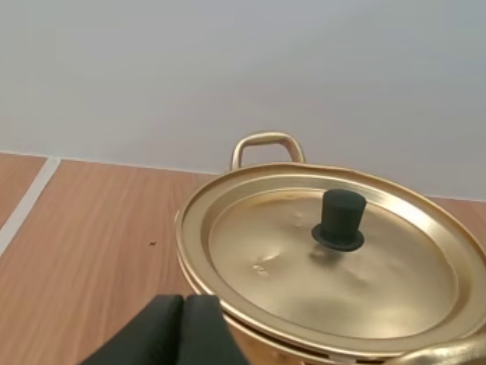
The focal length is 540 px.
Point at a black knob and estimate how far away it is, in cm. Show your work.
Pixel: (338, 232)
Endpoints: (333, 249), (352, 192)
Apparent span = sqrt((352 - 333)^2 + (249 - 192)^2) = 60 px
Actual span ≈ 3.1 cm
Distance = focal length * actual span / apparent span = 540 * 3.1 / 60 = 27.9 cm
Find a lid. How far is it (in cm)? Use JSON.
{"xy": [328, 260], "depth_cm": 27.2}
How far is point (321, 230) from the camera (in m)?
0.284
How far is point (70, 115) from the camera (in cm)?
47.2
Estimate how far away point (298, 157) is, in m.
0.375
